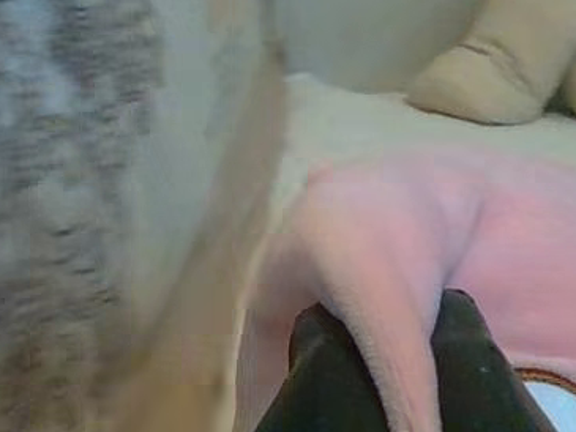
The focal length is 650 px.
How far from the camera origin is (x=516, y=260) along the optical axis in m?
0.124

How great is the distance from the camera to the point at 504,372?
0.218ft

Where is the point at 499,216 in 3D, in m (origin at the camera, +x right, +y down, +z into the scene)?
(0.043, 0.000, 0.128)

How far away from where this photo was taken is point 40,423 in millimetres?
252

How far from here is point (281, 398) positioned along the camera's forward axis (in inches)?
2.62

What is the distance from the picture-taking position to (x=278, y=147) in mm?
912

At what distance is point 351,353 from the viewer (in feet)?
0.231

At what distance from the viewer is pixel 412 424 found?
6.1cm

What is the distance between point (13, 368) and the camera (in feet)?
0.776

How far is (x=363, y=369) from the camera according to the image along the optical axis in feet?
0.224
